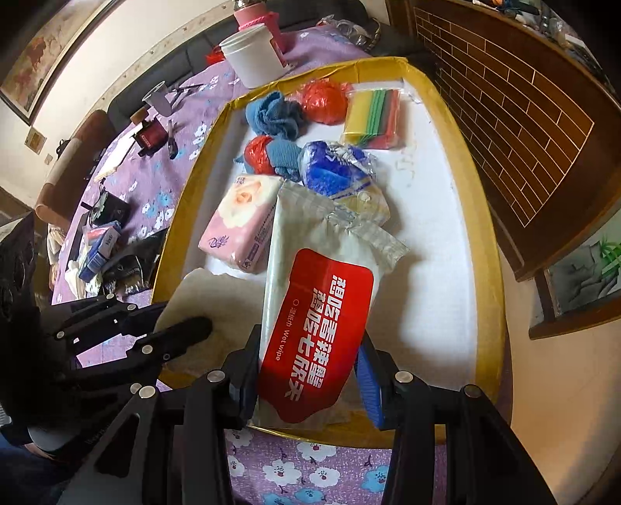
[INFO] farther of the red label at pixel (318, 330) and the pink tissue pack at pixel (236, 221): the pink tissue pack
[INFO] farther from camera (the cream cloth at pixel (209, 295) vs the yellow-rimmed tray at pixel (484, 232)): the cream cloth
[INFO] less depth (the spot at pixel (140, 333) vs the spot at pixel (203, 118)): the spot at pixel (140, 333)
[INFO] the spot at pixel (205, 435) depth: 49 mm
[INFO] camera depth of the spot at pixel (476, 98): 517 mm
